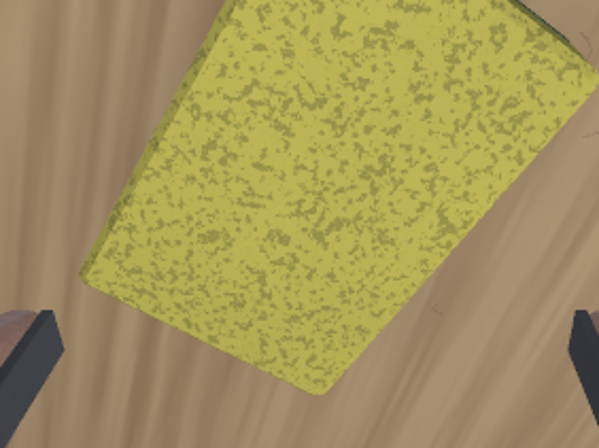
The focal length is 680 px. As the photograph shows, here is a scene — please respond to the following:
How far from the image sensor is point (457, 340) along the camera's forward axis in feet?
0.61

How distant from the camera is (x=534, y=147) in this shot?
0.13 meters

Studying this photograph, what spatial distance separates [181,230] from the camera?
0.15 m

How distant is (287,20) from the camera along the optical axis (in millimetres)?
123

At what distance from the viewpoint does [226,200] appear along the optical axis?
0.14 m

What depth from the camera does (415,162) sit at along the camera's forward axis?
0.440 ft

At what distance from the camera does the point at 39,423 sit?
8.54 inches

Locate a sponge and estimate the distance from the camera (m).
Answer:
(332, 134), 0.133 m

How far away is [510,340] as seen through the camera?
0.608ft
